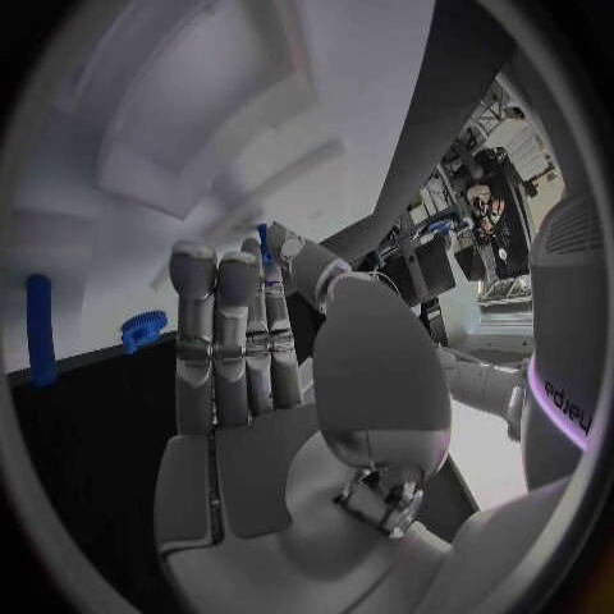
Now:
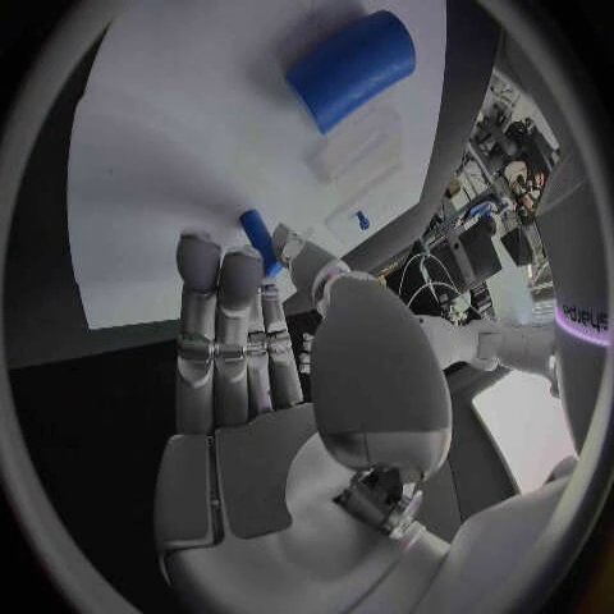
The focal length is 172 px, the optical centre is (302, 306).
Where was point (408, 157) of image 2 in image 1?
[359, 134]
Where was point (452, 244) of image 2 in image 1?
[407, 257]
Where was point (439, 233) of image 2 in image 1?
[395, 244]
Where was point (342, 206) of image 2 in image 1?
[227, 213]
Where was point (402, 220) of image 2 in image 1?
[350, 231]
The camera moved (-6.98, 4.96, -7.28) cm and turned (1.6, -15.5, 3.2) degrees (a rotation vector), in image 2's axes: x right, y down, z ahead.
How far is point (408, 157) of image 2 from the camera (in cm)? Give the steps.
Match in image 1: (359, 134)
Lens distortion: too large to triangulate
Depth by eye: about 14.9 cm
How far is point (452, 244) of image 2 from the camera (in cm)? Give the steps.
Match in image 1: (407, 257)
Lens distortion: too large to triangulate
Depth by eye: about 86.4 cm
